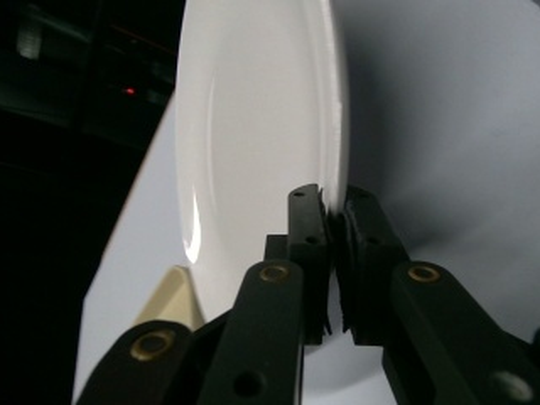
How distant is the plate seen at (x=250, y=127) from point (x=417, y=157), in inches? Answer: 4.2 inches
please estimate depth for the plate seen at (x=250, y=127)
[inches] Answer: Estimated at 8.1 inches.
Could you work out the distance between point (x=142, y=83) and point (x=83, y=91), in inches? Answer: About 12.7 inches, straight-line.
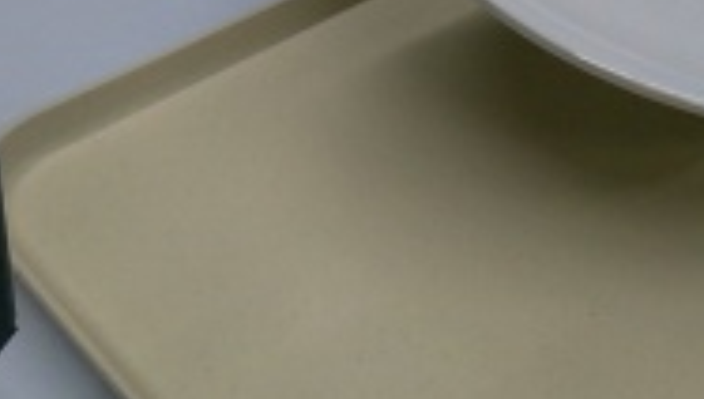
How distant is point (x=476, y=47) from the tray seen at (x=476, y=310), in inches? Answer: 4.8 inches
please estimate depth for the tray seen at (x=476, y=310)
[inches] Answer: Estimated at 8.5 inches.
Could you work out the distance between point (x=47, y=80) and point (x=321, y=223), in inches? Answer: About 4.5 inches, straight-line.
